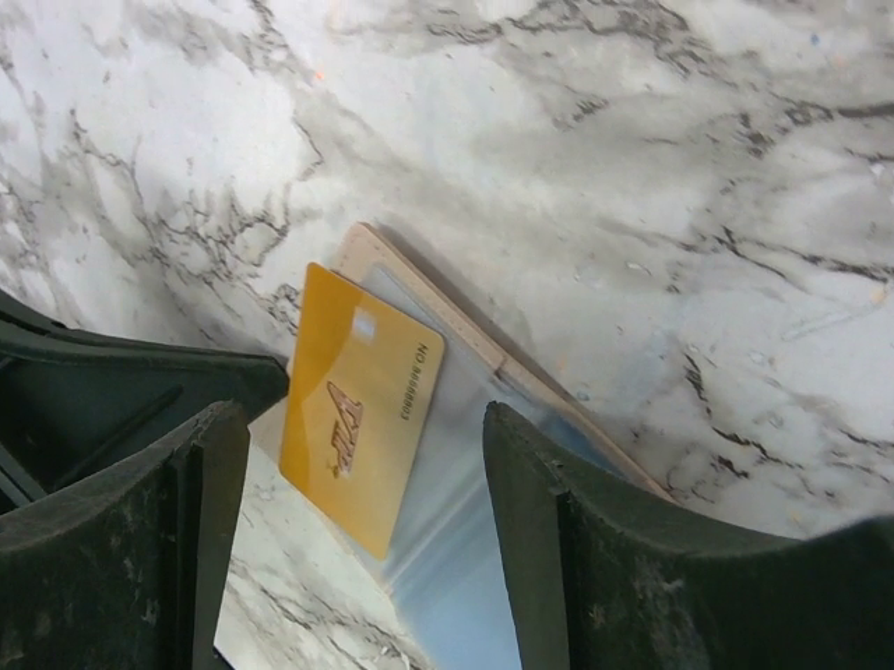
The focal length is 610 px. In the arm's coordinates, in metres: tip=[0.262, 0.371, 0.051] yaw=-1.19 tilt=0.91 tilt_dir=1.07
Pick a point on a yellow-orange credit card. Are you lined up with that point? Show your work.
Yellow-orange credit card: at (369, 352)
Spot straight below the gripper: (431, 387)
Gap right in the picture ≈ -0.022 m
Gap up in the picture ≈ 0.008 m
Picture right, in the arm's axes = (cos(yaw), sin(yaw)) = (cos(-1.19), sin(-1.19)) = (0.372, -0.928)
Picture up, in the arm's axes = (-sin(yaw), cos(yaw)) = (0.928, 0.372)
Move = gap right * picture right + gap up * picture up = -0.022 * (0.372, -0.928) + 0.008 * (0.928, 0.372) = (-0.001, 0.023) m
New position = tip + move = (0.262, 0.371) + (-0.001, 0.023) = (0.261, 0.394) m
Length of the move = sqrt((-0.001)^2 + 0.023^2) = 0.023 m
Lined up (within 0.02 m)? 0.023 >= 0.02, so no
